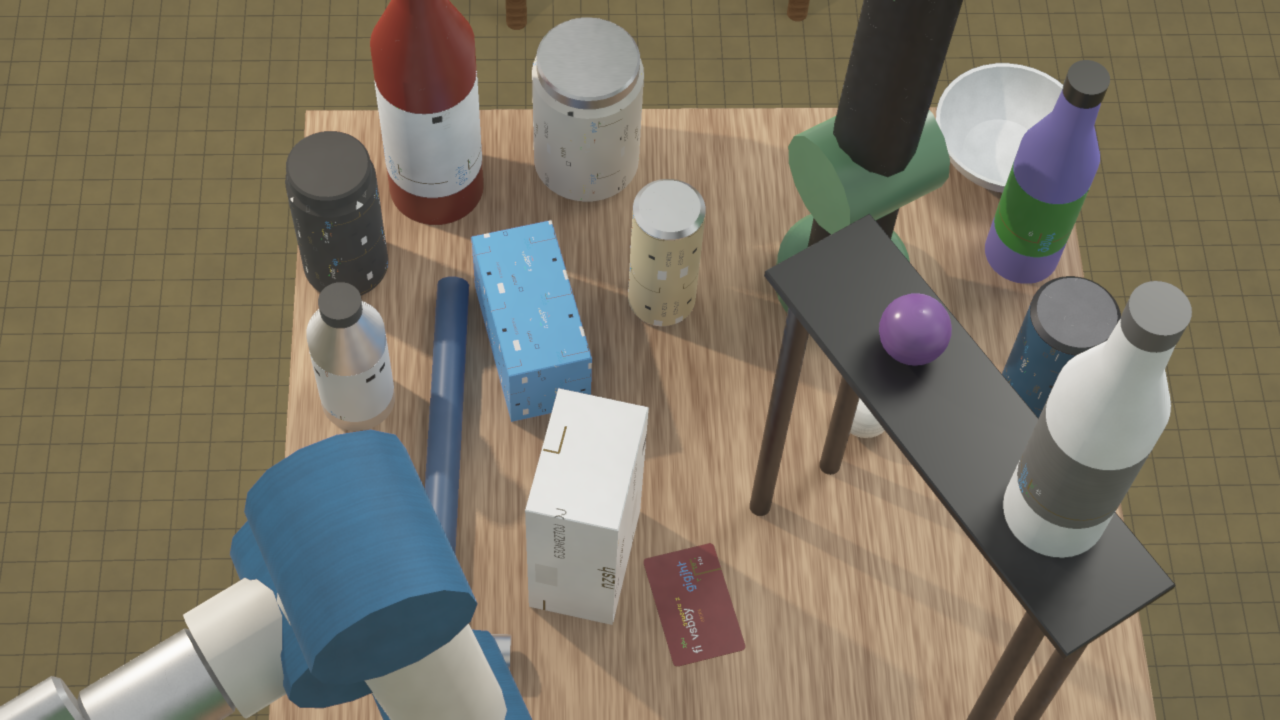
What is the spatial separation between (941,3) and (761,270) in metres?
0.400

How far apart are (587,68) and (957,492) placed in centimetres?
50.5

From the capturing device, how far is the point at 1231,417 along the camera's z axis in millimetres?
2412

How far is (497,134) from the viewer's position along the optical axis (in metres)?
1.630

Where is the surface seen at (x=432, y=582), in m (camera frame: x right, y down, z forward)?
(-0.093, 0.099, 0.884)

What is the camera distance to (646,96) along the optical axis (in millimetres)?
2614

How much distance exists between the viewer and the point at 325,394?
57.42 inches

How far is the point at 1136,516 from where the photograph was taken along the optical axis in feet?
7.689

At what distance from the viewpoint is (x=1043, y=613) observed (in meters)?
1.117

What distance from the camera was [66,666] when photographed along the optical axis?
2.209 m

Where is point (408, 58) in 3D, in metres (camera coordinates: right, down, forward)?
(-0.165, -0.214, 1.411)

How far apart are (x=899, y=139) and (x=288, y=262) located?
1.284 m

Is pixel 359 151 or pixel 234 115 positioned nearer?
pixel 359 151

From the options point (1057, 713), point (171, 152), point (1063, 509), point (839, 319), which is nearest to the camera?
point (1063, 509)

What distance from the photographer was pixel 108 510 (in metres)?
2.302

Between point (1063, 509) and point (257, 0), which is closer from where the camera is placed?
point (1063, 509)

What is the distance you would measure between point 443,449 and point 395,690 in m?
0.461
